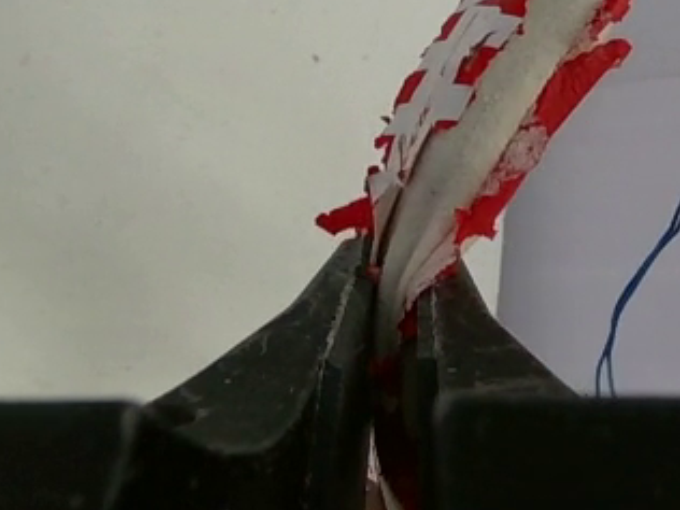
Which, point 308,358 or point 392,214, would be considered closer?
point 308,358

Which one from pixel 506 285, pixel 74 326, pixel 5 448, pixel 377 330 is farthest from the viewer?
pixel 506 285

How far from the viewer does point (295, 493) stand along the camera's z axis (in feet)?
0.211

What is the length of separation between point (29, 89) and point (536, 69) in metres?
0.347

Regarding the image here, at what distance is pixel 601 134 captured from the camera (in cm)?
98.2

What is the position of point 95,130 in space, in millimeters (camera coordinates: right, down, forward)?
(-125, -65, 447)

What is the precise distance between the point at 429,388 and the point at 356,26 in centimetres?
61.9

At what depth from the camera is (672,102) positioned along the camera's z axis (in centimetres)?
94.6

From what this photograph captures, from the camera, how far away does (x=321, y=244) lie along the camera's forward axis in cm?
62.1

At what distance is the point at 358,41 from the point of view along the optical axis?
26.52 inches

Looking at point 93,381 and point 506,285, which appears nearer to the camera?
point 93,381

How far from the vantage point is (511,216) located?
100.6cm

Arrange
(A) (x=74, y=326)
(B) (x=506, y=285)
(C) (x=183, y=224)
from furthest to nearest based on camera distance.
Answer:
(B) (x=506, y=285) > (C) (x=183, y=224) > (A) (x=74, y=326)

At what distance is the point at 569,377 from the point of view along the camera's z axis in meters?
0.910

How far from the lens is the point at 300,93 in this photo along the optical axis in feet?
1.979

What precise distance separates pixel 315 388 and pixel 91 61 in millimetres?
398

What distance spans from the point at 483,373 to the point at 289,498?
30 mm

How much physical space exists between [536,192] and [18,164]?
0.707 metres

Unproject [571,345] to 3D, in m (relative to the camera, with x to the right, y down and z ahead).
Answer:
(0.254, 0.099, 0.921)

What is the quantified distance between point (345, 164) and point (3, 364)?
317mm

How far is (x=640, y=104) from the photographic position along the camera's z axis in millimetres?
967

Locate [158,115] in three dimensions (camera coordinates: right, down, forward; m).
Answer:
(-0.102, -0.079, 0.485)

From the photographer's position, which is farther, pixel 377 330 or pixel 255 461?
pixel 377 330
